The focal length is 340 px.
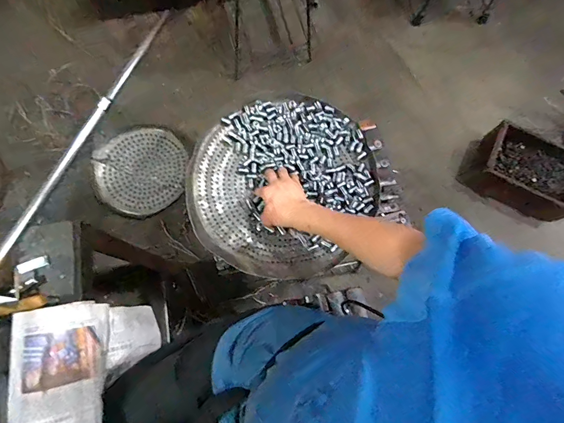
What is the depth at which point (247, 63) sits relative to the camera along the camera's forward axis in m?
1.644

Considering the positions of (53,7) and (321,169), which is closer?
(321,169)

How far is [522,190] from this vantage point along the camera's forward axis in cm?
132.3

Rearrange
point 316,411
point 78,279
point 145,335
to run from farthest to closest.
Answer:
point 145,335, point 78,279, point 316,411

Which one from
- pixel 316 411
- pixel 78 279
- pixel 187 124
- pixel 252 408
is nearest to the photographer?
pixel 316 411

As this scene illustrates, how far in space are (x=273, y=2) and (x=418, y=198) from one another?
3.836 feet

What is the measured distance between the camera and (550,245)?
149.3 cm

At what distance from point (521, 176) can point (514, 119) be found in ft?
1.239

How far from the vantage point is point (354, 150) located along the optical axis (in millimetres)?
729

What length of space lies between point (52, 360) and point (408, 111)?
1.789m

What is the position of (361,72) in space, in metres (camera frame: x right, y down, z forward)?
(0.428, -0.742, 1.817)

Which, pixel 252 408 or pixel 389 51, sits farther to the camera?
pixel 389 51

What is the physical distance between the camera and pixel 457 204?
1546 millimetres

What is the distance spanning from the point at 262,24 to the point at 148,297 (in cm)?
136.0

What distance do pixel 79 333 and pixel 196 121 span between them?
1234mm

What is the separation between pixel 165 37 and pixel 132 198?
0.719 m

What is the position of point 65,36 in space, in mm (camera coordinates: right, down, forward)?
(-1081, -875, 1695)

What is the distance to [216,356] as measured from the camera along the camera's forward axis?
1.860 feet

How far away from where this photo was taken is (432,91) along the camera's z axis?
162.9cm

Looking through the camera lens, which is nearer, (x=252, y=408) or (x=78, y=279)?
(x=252, y=408)

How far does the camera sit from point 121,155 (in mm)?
1425

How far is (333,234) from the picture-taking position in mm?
523

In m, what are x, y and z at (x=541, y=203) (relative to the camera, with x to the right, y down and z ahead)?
(1.016, -0.032, 1.328)
